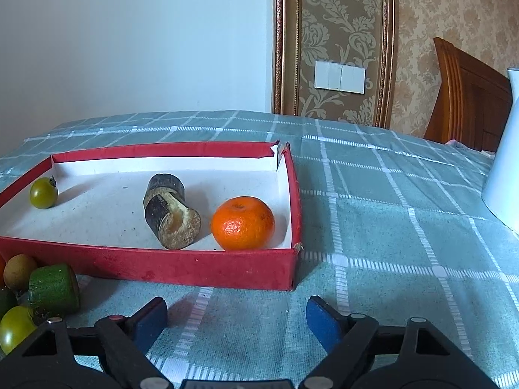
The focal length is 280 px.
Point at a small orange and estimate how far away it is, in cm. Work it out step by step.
Pixel: (242, 223)
Endpoints: (211, 223), (274, 222)
Size in pixels = sqrt((274 - 211)^2 + (223 - 222)^2) = 63 px
True size: about 4.4 cm
Distance = focal length * true size / size in pixels = 280 * 4.4 / 63 = 19.6 cm
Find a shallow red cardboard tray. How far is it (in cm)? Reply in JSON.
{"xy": [267, 269], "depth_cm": 16.3}
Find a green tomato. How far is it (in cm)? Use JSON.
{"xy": [43, 189], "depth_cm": 24.6}
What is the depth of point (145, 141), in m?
0.442
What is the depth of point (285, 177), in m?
0.269
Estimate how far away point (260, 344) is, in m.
0.144
